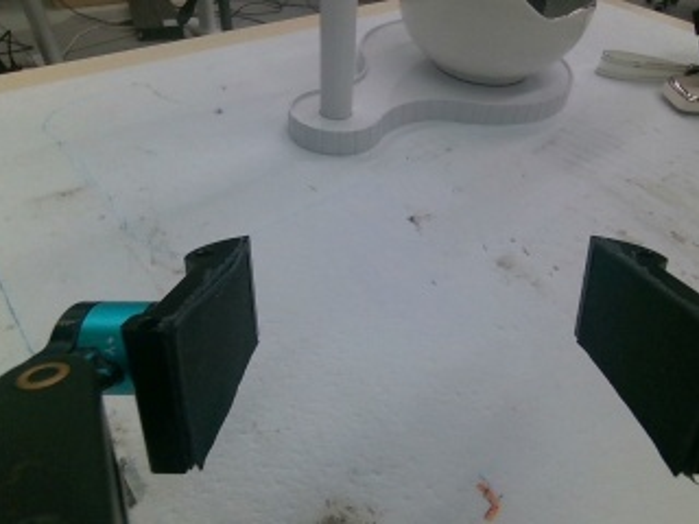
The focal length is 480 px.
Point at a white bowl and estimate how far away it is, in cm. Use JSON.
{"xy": [490, 40], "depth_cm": 29.8}
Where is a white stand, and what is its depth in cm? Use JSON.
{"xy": [400, 92], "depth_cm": 32.2}
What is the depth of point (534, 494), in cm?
15.5
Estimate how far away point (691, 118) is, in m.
0.367
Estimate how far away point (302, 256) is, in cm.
22.3
